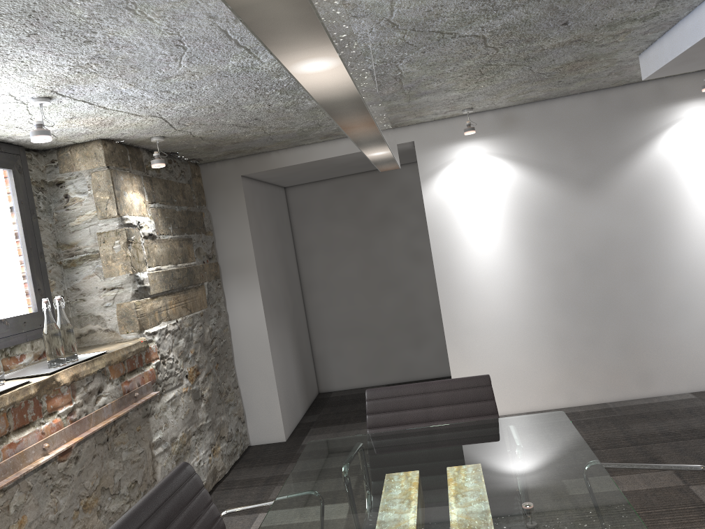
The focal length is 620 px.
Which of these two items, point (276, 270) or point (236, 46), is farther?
point (276, 270)

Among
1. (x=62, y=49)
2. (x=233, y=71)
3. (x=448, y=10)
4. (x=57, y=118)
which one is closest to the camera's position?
(x=62, y=49)

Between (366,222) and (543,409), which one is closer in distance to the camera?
(543,409)

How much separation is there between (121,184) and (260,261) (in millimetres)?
1556

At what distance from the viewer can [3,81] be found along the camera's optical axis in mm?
2161

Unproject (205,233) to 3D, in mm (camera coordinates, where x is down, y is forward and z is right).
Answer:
(-221, 4461, -1056)

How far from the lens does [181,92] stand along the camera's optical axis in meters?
2.65

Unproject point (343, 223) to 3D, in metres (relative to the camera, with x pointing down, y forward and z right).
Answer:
(-0.38, 5.88, -0.09)

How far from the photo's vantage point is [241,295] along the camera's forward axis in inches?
182

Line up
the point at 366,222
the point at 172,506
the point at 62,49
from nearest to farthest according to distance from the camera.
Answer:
the point at 172,506 → the point at 62,49 → the point at 366,222

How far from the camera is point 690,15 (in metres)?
2.70

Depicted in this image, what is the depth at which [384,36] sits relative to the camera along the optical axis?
2351 mm

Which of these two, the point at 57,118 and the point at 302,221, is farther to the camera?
the point at 302,221

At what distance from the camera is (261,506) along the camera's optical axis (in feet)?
6.12

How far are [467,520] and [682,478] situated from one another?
2.11 m

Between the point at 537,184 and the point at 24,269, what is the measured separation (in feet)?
10.5

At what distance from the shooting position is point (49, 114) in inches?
105

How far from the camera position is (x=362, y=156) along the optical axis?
15.4ft

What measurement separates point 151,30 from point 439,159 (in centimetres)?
276

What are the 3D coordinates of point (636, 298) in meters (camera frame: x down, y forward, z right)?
(0.24, 4.27, 1.96)

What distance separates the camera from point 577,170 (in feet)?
14.0

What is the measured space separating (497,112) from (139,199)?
96.7 inches

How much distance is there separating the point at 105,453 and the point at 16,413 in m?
0.64
